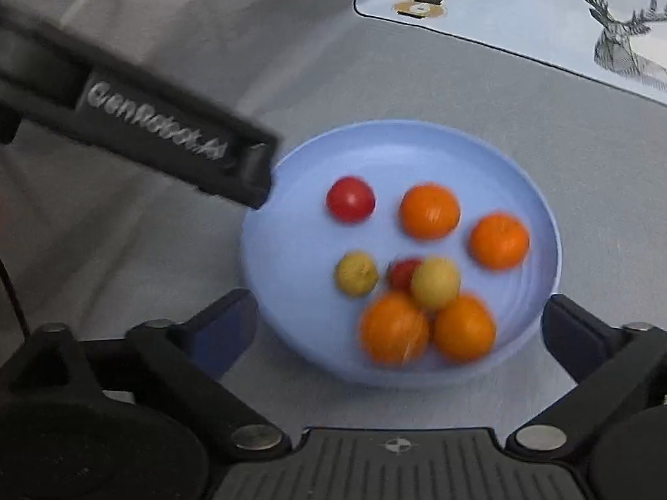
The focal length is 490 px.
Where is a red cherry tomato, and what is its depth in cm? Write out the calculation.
Position in the image: (349, 198)
Edges: (333, 183), (367, 217)
Size in the image = sqrt((367 - 333)**2 + (217 - 183)**2) = 48 px
Real size ~ 3.1 cm
Depth = focal length * real size / size in the image = 490 * 3.1 / 48 = 31.6 cm
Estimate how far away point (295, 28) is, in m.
0.43
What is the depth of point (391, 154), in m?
0.35
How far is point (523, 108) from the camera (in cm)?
42.2
